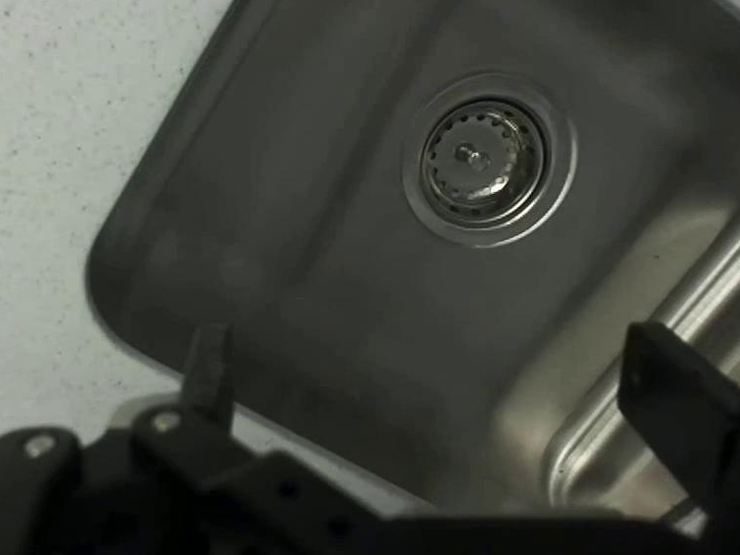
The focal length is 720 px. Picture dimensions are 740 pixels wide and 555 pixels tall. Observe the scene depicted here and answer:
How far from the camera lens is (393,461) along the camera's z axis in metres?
0.477

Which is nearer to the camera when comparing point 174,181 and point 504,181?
point 174,181

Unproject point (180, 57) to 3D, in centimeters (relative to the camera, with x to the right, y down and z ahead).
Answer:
(-8.1, -9.5, 30.1)

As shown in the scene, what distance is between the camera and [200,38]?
0.986 ft

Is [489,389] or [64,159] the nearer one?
[64,159]

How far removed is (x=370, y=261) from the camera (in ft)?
1.627

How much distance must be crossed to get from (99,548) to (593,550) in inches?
2.85

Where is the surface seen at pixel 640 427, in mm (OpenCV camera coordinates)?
(56, 31, 160)

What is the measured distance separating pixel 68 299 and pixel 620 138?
36.2cm

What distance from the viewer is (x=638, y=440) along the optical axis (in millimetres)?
536

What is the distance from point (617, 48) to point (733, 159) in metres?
0.132

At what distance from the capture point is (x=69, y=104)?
29.8cm

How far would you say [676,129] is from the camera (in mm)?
490

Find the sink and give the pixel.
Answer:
(261, 194)

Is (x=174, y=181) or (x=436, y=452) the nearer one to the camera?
(x=174, y=181)

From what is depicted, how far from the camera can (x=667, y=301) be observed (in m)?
0.529

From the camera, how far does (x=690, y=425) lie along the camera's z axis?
14.2cm

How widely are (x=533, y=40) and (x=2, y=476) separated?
0.368 metres
